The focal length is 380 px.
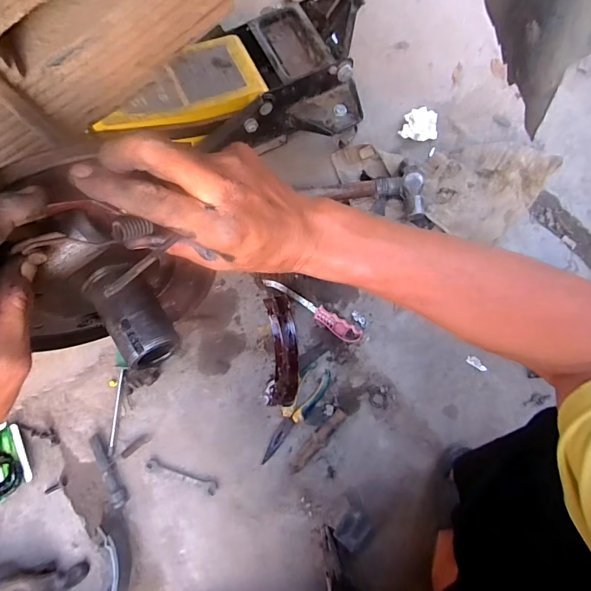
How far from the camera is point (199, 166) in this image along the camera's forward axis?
8.83 inches

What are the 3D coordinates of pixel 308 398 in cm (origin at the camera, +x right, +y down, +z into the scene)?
(2.4, 18.8, 68.6)

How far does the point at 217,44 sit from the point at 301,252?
23.36 inches

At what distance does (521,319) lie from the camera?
10.87 inches

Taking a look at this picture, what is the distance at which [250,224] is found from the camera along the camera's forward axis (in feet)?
0.81

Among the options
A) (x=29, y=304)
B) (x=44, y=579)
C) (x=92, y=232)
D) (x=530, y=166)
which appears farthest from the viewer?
(x=530, y=166)

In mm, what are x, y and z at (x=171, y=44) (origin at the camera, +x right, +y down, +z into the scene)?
(-93, -190, 285)

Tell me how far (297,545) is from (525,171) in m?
0.81

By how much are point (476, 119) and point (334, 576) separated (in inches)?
36.32

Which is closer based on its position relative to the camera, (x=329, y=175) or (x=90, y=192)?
(x=90, y=192)

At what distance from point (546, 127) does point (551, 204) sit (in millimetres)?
175

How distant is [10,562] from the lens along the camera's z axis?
63.1cm

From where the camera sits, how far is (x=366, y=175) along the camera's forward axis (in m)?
0.78

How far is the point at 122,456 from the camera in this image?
0.68 metres

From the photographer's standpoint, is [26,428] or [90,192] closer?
[90,192]

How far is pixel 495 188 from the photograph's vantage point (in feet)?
2.37

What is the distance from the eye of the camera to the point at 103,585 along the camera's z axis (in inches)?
25.01

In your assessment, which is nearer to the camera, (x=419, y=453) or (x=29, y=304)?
(x=29, y=304)

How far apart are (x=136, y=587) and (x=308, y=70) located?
94.9 centimetres

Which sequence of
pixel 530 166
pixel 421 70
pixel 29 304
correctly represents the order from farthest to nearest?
pixel 421 70 > pixel 530 166 > pixel 29 304

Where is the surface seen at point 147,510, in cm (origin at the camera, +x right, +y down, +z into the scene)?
(-25.8, 37.6, 66.1)

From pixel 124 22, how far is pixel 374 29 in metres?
0.90

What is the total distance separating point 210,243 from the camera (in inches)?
9.45
